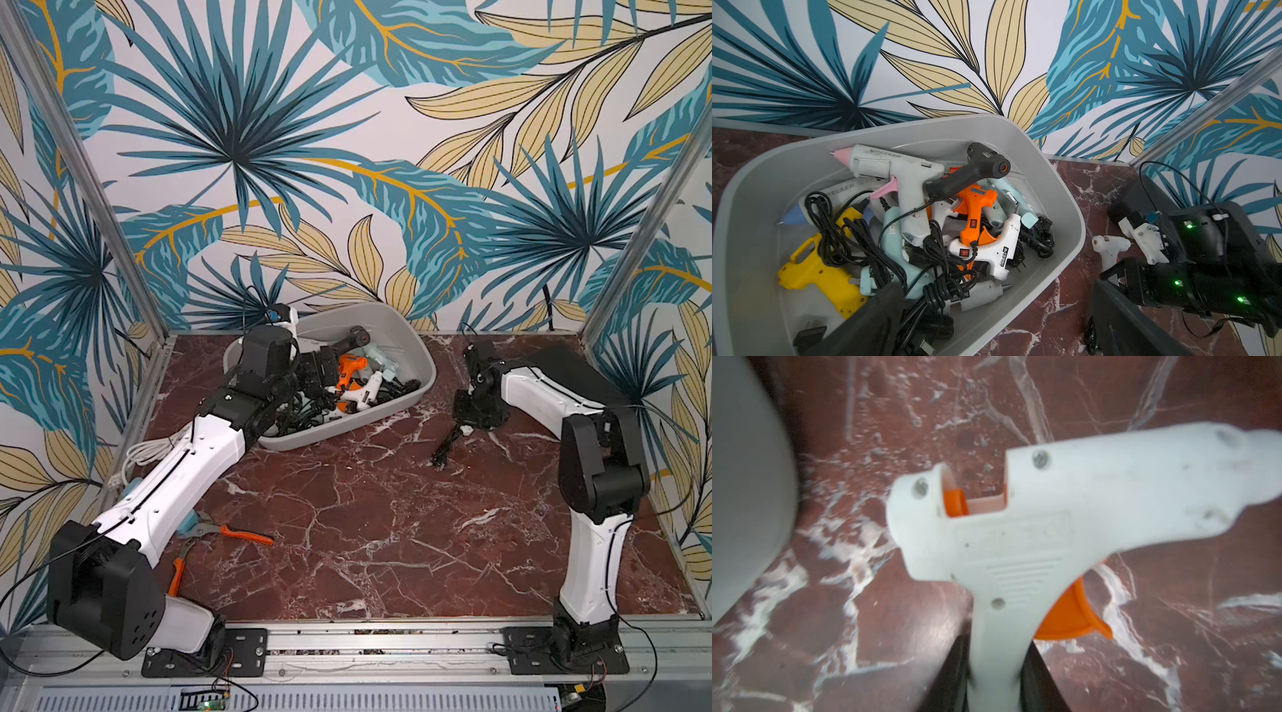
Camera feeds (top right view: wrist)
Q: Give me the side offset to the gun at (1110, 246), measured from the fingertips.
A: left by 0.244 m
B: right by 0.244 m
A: B
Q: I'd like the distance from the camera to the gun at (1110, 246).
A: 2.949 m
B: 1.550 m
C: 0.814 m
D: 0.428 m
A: D
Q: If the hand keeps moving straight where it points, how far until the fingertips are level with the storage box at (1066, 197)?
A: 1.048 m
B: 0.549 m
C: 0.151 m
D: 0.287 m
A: D
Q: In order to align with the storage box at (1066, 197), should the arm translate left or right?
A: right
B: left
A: A
